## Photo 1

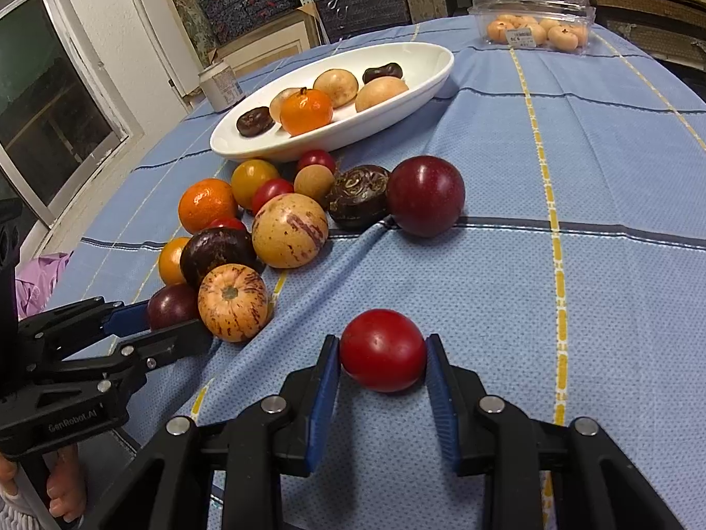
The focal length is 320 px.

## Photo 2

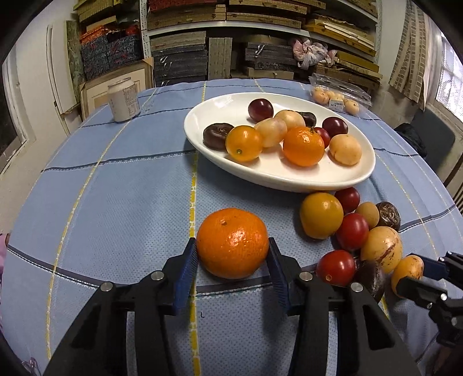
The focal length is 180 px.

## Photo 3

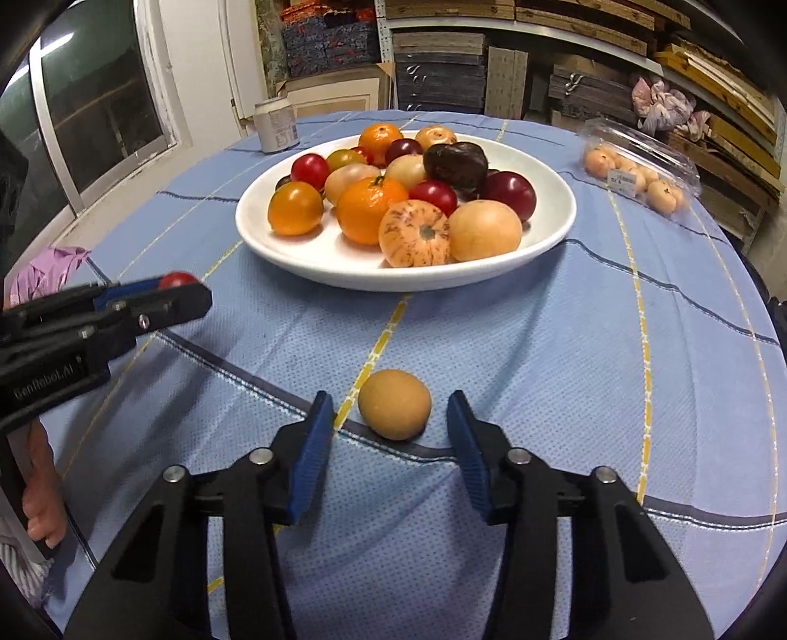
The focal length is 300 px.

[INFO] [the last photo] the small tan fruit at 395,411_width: 1.1 inches
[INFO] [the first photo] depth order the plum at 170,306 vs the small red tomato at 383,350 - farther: The plum
